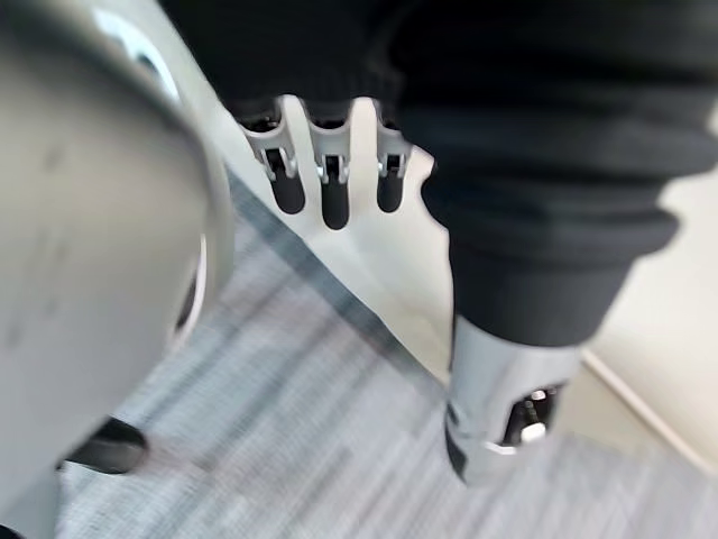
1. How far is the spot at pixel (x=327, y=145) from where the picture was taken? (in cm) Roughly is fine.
16 centimeters.
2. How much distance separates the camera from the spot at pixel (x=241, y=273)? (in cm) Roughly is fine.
56 centimeters.
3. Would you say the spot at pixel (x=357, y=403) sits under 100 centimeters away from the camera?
Yes.
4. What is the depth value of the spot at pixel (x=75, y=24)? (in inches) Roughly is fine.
4 inches.
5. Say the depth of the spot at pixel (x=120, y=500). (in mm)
467 millimeters.
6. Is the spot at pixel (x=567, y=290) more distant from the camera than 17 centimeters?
No.
